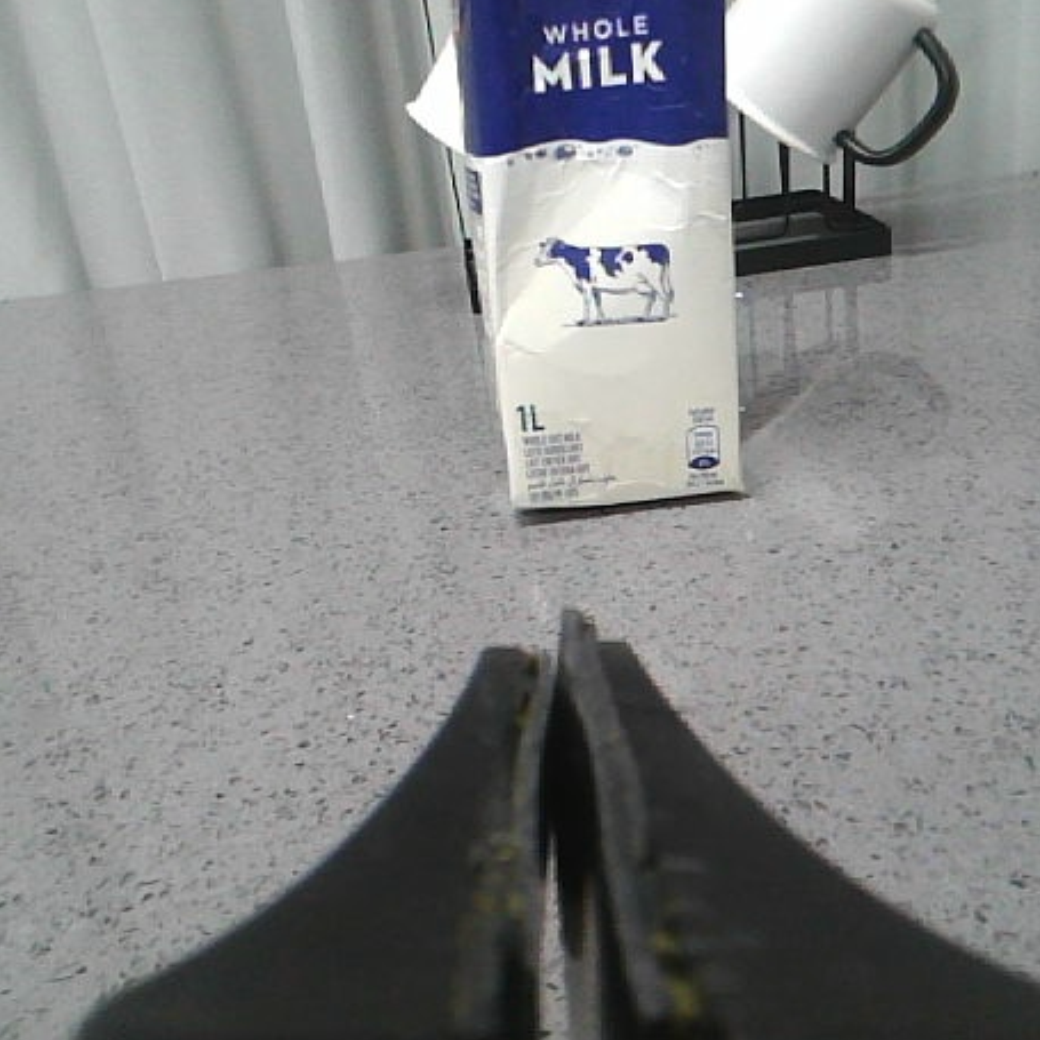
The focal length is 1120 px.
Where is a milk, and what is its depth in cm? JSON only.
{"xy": [604, 236], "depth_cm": 32.0}
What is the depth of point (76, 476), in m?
0.445
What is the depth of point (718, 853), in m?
0.076
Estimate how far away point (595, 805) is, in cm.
8.8
